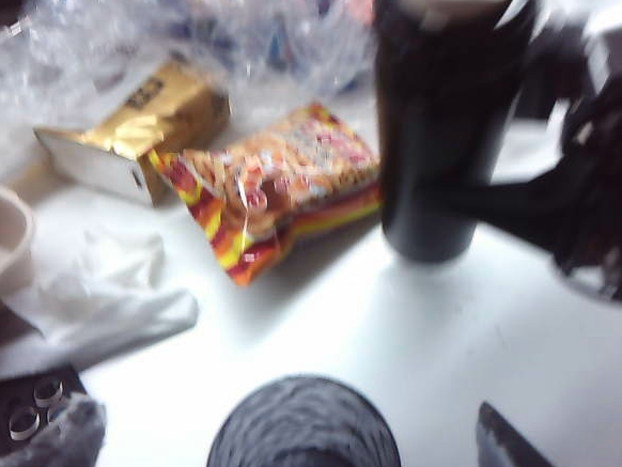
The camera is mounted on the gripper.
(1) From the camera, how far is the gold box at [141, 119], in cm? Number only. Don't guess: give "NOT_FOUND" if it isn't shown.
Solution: 39.9
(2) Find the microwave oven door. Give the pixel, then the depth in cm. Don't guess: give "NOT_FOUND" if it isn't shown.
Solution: NOT_FOUND
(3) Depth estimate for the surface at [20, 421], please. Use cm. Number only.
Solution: 29.0
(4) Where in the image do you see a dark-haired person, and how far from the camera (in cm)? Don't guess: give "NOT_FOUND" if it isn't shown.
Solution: NOT_FOUND
